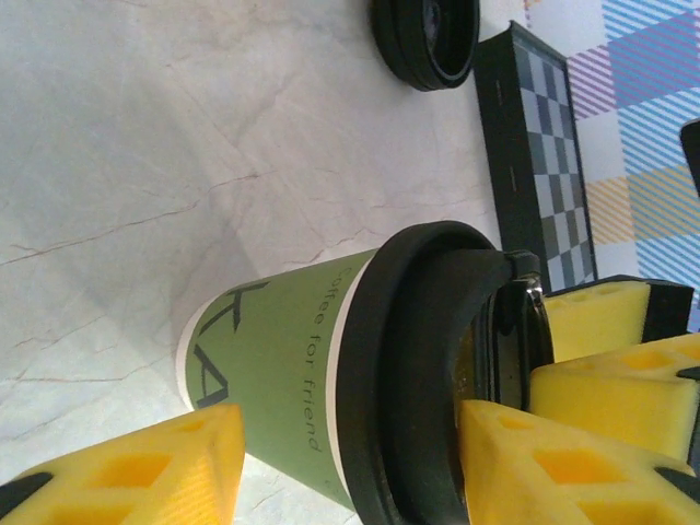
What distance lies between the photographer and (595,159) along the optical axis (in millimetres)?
582

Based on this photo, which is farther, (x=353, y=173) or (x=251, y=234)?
(x=353, y=173)

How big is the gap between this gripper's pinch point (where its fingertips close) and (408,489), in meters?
0.018

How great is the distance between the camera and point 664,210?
0.542 meters

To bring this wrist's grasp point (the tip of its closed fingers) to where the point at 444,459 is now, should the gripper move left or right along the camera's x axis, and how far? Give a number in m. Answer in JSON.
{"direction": "right", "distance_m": 0.019}

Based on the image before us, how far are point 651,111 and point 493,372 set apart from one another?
1.923ft

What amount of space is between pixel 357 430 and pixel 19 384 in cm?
11.2

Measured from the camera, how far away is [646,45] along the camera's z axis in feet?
1.738

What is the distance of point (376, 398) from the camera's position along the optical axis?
9.0cm

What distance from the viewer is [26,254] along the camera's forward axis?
136mm

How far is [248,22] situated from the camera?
212 mm

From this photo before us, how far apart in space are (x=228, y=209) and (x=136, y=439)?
133mm

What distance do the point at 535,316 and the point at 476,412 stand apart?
0.056m

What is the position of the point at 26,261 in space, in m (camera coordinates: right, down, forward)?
(-0.101, -0.001, 0.136)

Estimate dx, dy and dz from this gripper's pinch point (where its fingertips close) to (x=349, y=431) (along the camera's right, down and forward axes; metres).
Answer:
(0.000, 0.000, -0.002)

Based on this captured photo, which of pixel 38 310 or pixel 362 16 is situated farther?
pixel 362 16

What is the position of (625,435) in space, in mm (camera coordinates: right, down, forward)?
(68, 41, 102)

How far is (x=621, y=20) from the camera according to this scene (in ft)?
1.781

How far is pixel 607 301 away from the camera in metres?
0.164

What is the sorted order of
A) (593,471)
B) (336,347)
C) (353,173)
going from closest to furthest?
(593,471) → (336,347) → (353,173)

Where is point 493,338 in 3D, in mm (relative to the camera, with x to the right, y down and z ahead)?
(42, 21, 120)

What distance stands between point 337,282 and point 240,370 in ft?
0.140

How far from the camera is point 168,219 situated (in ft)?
0.566

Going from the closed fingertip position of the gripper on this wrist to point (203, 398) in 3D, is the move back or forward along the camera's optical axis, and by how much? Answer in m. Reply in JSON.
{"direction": "forward", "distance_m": 0.054}

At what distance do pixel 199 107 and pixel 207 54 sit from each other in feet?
0.087

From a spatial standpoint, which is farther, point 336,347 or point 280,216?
point 280,216

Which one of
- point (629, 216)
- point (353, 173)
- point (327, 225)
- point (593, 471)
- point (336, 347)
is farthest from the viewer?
point (629, 216)
